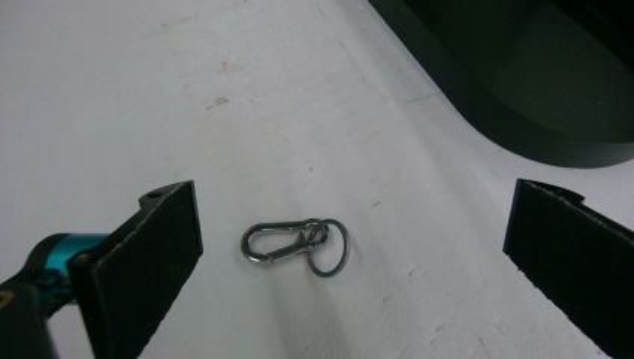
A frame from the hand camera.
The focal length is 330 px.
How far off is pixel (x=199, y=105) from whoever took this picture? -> 22.7cm.
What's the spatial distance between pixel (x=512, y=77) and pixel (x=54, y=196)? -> 31.5cm.
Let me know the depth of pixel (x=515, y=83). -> 22.9cm.
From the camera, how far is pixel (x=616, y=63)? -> 23.2cm.
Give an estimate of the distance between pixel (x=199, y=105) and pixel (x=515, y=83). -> 22.3cm.
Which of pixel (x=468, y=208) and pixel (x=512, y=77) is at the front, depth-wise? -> Pixel (x=468, y=208).
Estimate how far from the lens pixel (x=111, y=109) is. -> 22.8cm.
